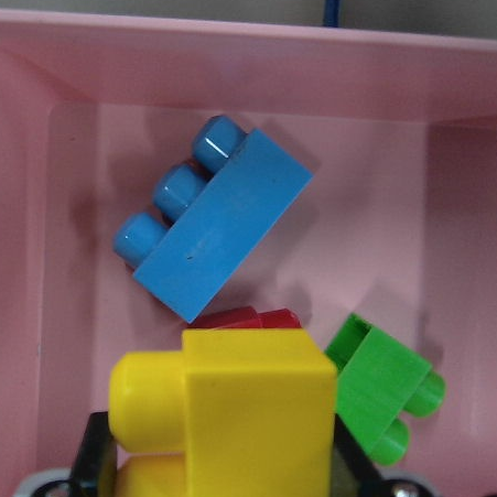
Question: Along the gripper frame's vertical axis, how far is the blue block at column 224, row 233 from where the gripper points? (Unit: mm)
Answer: Shift 55 millimetres up.

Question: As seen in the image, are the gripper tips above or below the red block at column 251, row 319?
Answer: The gripper tips appear below the red block at column 251, row 319 in the image.

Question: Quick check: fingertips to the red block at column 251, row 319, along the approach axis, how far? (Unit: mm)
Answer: About 101 millimetres along the axis.

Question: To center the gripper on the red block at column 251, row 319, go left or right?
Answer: Should be right.

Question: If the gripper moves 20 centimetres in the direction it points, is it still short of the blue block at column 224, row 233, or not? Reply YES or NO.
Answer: NO

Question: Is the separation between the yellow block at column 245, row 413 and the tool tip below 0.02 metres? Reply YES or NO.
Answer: NO

